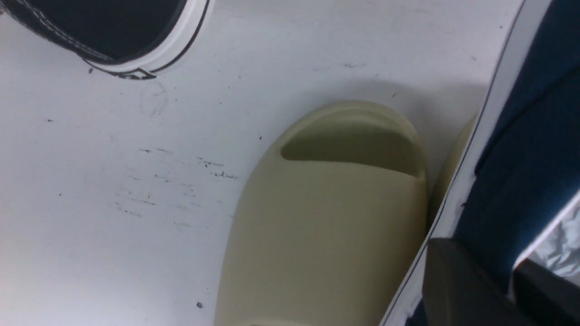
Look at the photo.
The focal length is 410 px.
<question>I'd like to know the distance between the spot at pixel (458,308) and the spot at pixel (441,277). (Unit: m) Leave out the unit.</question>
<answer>0.015</answer>
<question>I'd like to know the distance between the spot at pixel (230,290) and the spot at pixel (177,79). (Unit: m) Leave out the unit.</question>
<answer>0.149</answer>
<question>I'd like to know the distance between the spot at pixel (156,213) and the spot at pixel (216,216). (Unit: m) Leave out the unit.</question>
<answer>0.043</answer>
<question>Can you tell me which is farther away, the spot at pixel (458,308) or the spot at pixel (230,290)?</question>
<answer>spot at pixel (230,290)</answer>
